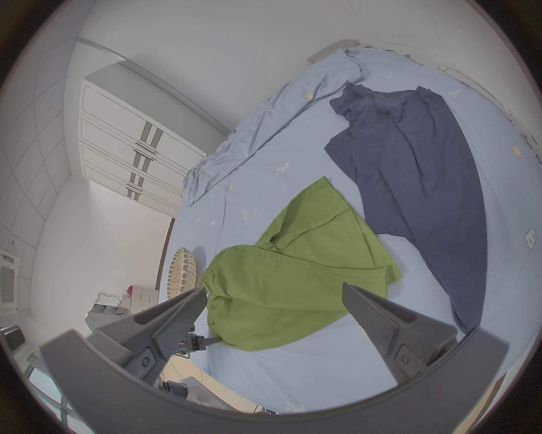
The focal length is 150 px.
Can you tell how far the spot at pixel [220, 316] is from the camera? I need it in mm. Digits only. 345
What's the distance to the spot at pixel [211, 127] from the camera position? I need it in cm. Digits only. 141.6
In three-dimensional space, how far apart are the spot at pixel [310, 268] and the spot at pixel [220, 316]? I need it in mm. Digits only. 286
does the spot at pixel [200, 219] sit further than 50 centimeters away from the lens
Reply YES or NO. YES
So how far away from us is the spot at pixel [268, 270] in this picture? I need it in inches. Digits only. 12.9
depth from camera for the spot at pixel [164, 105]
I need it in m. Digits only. 0.976
